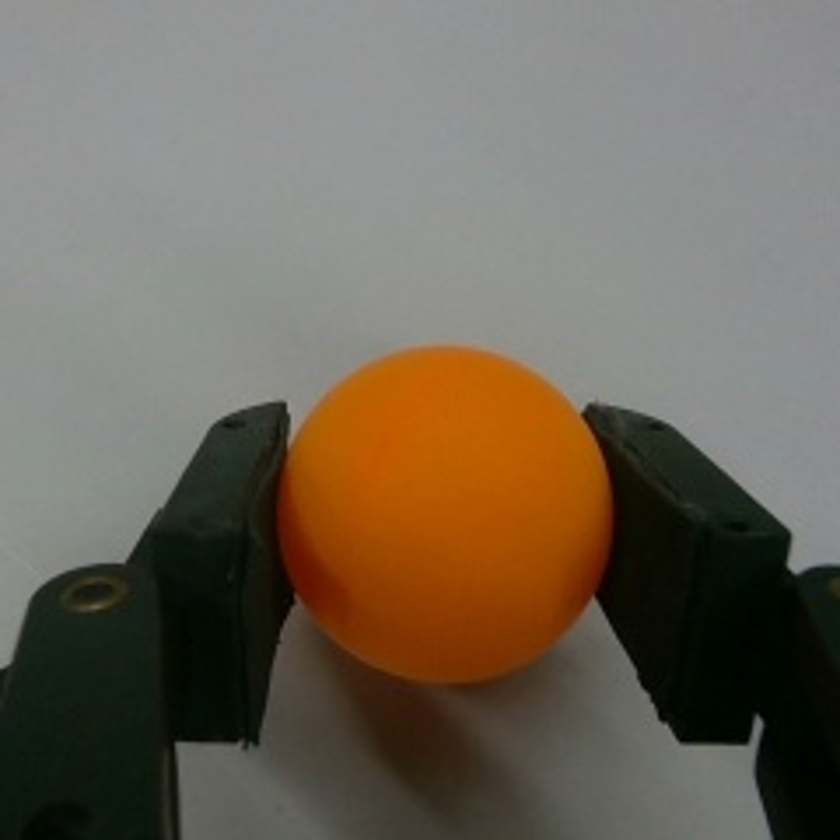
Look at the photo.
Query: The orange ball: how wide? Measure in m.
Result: Something like 0.035m.
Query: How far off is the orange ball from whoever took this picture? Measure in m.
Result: Looks like 0.071m.
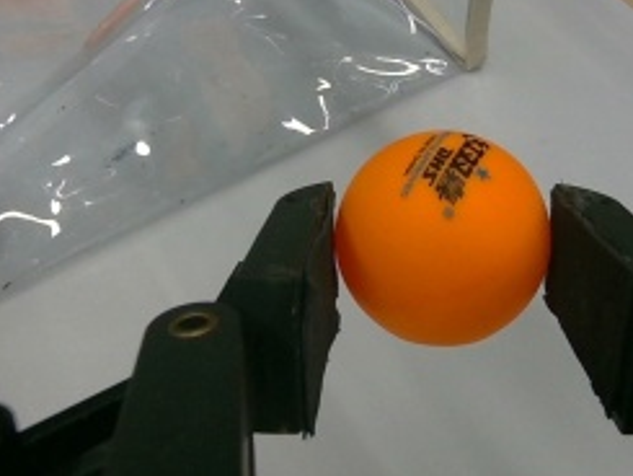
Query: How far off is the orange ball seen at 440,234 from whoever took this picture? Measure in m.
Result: Looks like 0.082m.
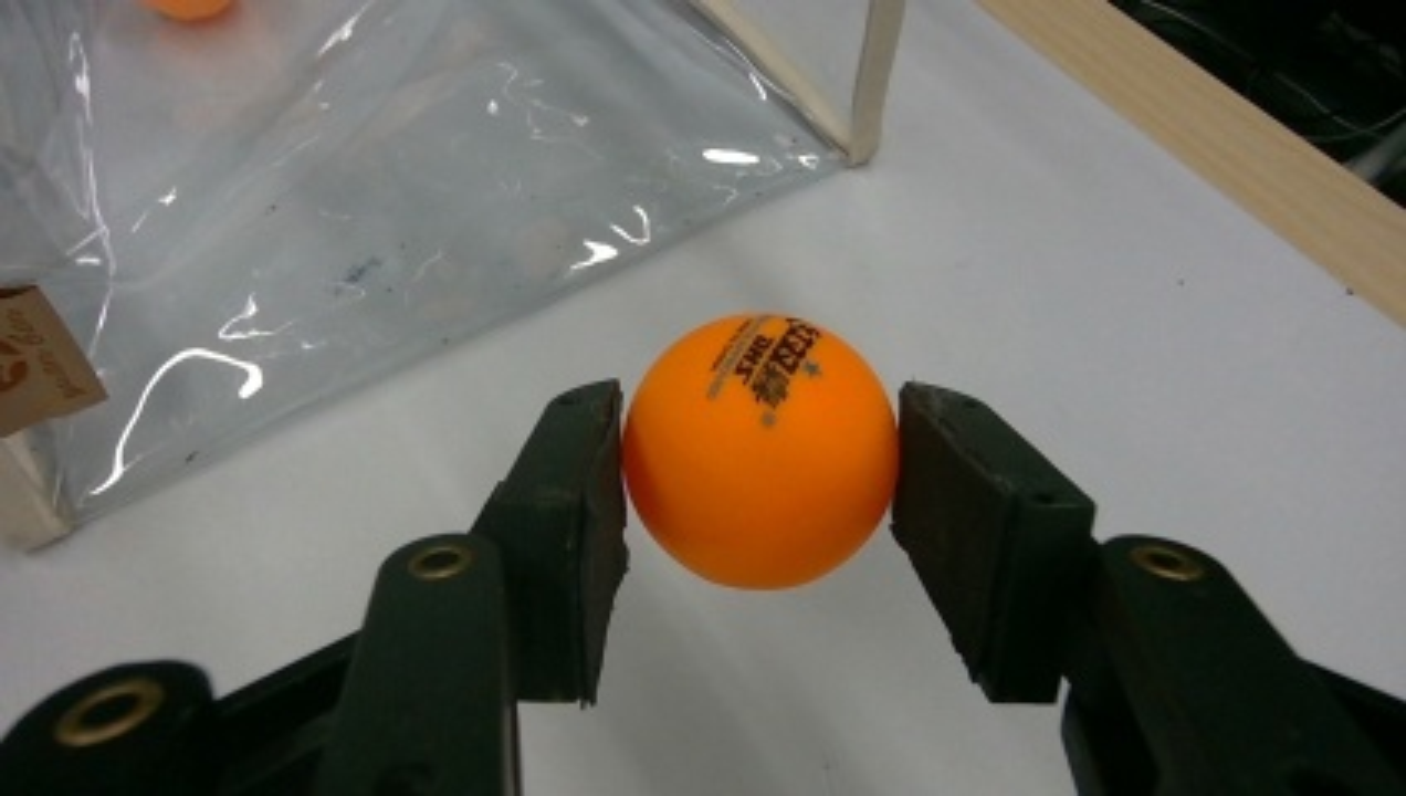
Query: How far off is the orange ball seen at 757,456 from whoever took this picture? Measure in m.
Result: Looks like 0.079m.
